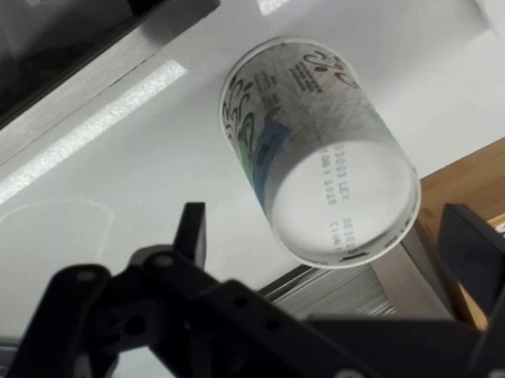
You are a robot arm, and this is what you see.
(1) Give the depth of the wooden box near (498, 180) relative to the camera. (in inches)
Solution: 10.5 inches, roughly.
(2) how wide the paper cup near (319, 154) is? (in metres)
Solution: Roughly 0.062 metres.
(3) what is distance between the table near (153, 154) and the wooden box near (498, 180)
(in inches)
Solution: Around 8.4 inches.
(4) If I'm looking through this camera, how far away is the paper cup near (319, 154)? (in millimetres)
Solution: Estimated at 158 millimetres.
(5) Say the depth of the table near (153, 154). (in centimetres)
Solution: Its depth is about 27.6 centimetres.
